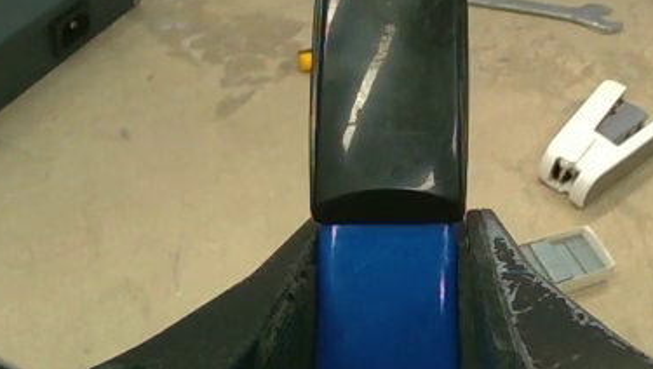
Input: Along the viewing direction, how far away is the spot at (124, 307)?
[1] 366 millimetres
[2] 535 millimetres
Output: 1
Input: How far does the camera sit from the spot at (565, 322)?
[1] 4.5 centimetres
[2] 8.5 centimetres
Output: 2
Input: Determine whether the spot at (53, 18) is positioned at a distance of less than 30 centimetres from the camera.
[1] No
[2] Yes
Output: 1
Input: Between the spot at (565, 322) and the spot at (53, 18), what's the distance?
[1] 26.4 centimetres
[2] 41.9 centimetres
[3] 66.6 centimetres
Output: 2
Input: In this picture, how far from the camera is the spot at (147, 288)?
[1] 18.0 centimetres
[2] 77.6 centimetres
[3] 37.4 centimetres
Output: 3
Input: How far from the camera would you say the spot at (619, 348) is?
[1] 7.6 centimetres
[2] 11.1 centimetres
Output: 1
